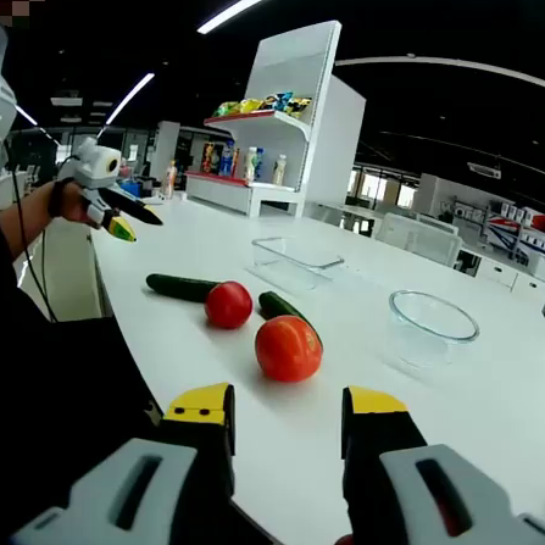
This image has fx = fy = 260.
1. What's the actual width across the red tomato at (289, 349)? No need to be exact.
0.07 metres
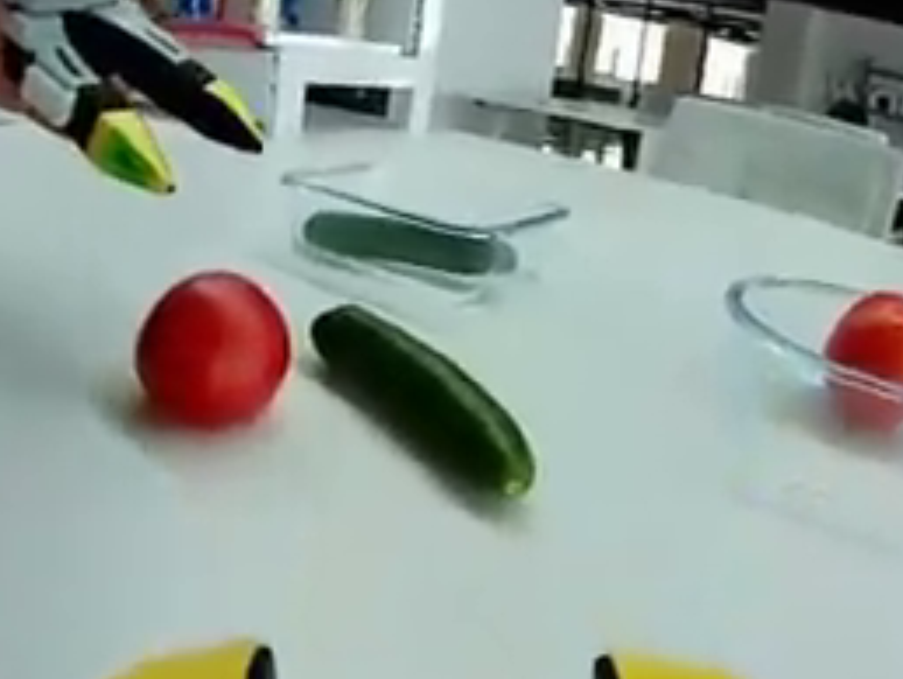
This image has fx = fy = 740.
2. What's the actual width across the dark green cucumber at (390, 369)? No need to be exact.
0.04 metres
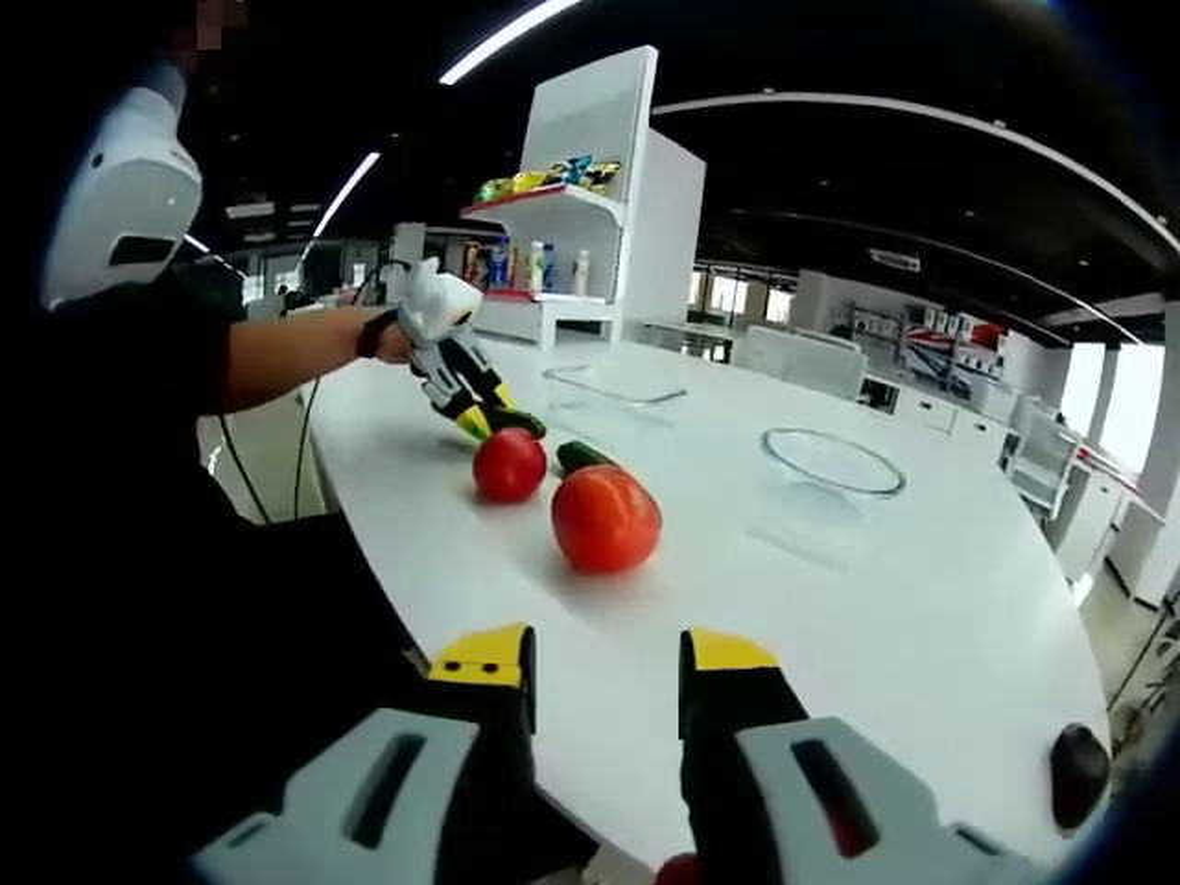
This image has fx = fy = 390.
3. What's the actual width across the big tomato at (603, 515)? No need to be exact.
0.08 metres
